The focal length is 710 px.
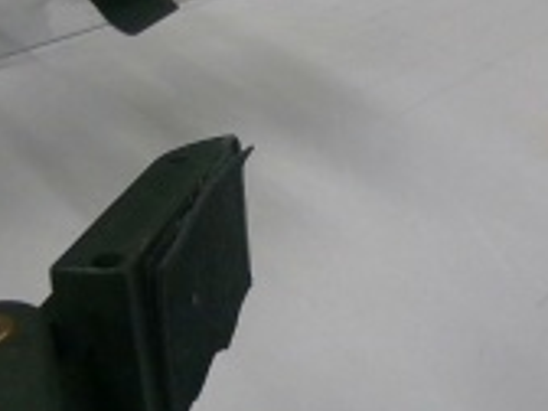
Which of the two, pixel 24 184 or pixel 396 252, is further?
pixel 24 184

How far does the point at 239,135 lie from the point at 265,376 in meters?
0.14

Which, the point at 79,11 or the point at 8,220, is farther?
the point at 79,11

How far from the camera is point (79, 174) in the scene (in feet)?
1.03

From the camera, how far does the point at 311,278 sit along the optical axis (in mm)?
249

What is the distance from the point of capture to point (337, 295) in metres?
0.24

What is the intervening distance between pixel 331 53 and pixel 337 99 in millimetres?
53

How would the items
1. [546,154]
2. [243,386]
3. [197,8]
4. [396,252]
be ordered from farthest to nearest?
1. [197,8]
2. [546,154]
3. [396,252]
4. [243,386]

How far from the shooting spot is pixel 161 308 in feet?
0.25

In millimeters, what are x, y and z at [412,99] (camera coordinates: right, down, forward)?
(68, -52, 341)

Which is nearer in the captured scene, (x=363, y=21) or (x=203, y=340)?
(x=203, y=340)

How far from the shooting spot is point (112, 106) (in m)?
0.36

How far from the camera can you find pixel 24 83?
0.39 metres

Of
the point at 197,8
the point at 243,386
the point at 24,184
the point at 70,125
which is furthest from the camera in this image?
the point at 197,8

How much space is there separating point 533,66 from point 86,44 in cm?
24.9

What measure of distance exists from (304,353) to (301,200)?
7.9 cm

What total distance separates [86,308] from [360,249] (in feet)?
0.63

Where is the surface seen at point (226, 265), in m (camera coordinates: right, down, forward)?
(-0.006, 0.008, 0.095)

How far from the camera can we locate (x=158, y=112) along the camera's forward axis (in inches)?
13.86

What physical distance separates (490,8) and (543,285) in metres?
0.25

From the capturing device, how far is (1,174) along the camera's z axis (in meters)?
0.32

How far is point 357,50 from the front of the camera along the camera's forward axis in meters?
0.39

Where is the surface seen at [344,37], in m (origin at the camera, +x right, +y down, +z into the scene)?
(0.041, -0.097, 0.404)
